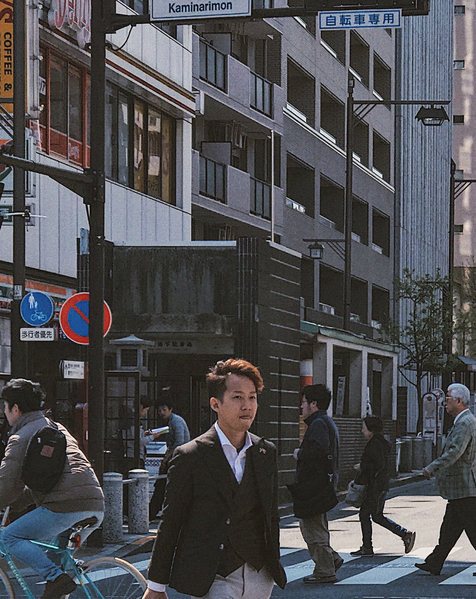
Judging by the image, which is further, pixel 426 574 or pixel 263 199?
pixel 263 199

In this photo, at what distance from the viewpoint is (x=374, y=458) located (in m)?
17.7

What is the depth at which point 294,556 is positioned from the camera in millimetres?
17848

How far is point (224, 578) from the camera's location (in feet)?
21.6

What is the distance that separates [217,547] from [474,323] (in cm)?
6234

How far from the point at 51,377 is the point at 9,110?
8092 mm

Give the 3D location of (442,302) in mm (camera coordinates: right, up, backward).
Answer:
(6882, -88, -52107)

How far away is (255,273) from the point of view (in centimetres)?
2489

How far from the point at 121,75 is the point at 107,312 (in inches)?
647

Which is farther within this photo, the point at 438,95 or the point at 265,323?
the point at 438,95

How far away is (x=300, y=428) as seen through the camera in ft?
86.6

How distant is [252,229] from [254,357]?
2193cm

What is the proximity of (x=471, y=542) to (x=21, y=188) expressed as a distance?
8.56 metres

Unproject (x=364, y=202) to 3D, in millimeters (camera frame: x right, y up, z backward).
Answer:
(4895, 3769, -59928)

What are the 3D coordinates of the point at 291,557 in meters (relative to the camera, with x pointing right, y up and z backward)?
(0.60, -2.94, -17.72)

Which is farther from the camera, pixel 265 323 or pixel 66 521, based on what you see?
pixel 265 323

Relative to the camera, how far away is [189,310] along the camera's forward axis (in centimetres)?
2504

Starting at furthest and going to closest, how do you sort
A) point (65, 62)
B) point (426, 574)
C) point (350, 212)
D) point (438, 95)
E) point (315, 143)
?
point (438, 95) > point (315, 143) > point (350, 212) > point (65, 62) > point (426, 574)

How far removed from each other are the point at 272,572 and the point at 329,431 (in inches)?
330

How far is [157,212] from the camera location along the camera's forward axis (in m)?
37.8

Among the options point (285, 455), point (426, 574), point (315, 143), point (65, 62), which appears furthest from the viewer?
point (315, 143)

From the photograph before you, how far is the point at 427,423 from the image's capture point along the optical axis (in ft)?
147

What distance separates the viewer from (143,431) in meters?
22.9
